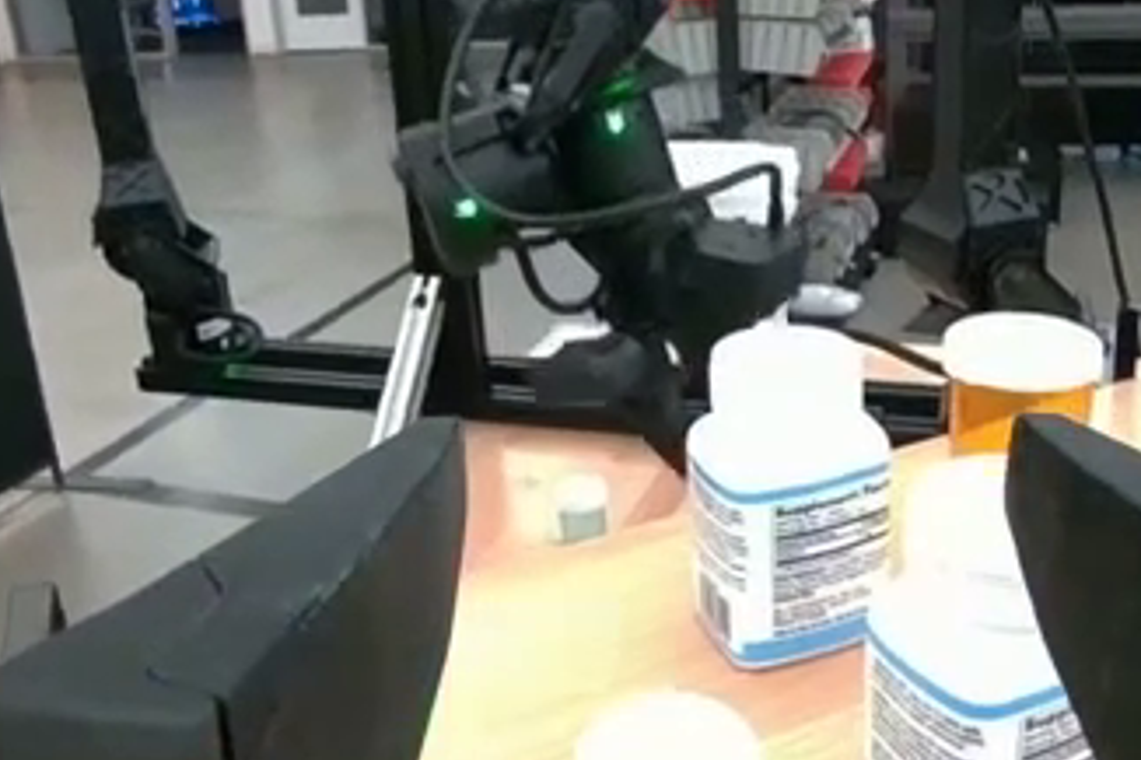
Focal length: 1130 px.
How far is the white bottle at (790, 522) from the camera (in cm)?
29.6
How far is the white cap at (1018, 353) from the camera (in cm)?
31.7
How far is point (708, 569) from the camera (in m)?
0.301
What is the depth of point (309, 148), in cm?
500.8
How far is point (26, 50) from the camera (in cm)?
486.9
